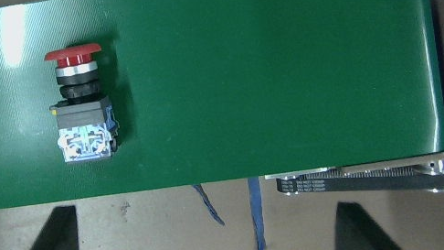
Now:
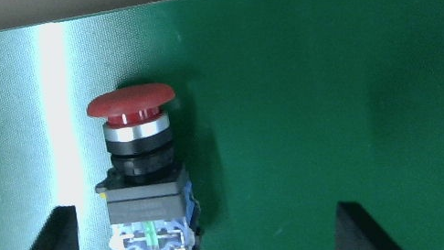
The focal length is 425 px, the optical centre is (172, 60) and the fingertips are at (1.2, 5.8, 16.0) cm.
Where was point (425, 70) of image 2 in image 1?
[302, 30]
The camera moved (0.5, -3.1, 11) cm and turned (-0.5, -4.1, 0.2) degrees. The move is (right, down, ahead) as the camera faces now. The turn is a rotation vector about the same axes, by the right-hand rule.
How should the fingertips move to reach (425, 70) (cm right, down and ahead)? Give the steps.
Match in image 1: (302, 30)
Lens distortion: small
With the camera's turn undone = (302, 30) rotated by (0.5, 4.1, -0.2) degrees = (336, 25)
Parallax in x = 336 − 425 = -89 px
Pixels from centre = 336 − 172 = 164 px
Depth = (focal length × move right − pixels from centre × move ahead) / parallax = (425 × 0.5 − 164 × 11) / (-89) = (212.5 − 1804) / (-89) = -1591.5 / (-89) = 17.9 cm
Right of the camera = (x − centre x) × depth / focal length = (425 − 172) × 17.9 / 425 = 10.7 cm
Down from the camera = (y − centre y) × depth / focal length = (70 − 60) × 17.9 / 425 = 0.4 cm
Offset = (right, down, depth) − fingertips = (10.7, 0.4, 17.9) − (1.2, 5.8, 16.0) = (9.5, -5.4, 1.9) cm
Would the fingertips close on that exact spot? no
